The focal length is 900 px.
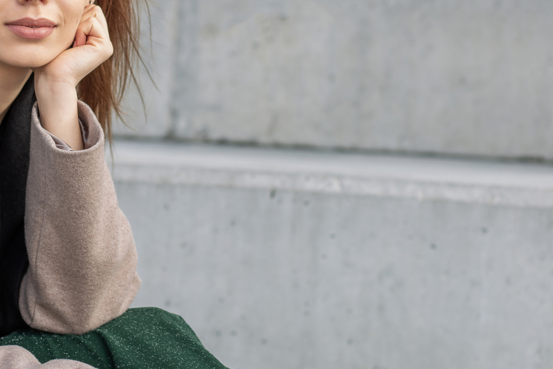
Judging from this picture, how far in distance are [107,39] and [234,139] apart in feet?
5.37

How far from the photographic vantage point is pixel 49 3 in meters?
1.67

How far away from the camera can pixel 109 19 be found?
6.54 feet

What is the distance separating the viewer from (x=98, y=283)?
70.4 inches

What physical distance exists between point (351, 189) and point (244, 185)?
33 centimetres

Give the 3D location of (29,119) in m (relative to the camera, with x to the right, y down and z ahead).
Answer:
(-0.52, -0.14, 1.85)

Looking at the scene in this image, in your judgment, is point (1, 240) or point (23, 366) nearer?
point (23, 366)

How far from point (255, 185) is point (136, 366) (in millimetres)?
1232

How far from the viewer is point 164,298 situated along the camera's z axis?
2944 mm

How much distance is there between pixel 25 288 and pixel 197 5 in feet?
6.29

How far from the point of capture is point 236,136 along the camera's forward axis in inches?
136

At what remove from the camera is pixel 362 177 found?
2.83 metres

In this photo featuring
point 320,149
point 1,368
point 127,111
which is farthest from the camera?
point 320,149

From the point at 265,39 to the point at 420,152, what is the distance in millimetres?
724

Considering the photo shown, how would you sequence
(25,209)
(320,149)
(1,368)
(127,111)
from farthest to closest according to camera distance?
(320,149)
(127,111)
(25,209)
(1,368)

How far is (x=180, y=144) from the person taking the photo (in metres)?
3.44

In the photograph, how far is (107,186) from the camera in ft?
5.80

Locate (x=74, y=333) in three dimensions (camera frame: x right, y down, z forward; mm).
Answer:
(-408, 300, 1827)

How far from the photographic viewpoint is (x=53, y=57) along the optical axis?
176 cm

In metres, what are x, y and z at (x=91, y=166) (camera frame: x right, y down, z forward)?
(-0.35, -0.03, 1.70)

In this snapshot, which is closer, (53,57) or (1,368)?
(1,368)

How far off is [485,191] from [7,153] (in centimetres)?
152
